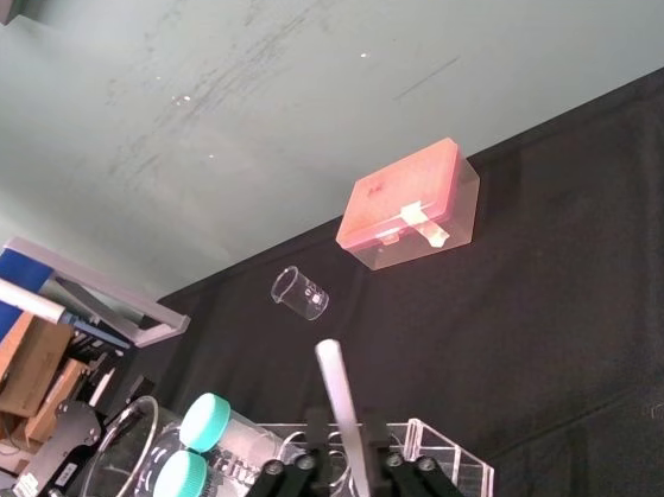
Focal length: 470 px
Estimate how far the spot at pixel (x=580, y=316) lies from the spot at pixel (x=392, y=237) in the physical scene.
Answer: ~167 millimeters
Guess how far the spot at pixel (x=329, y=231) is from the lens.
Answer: ~587 millimeters
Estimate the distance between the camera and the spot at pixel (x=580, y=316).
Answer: ~291 millimeters
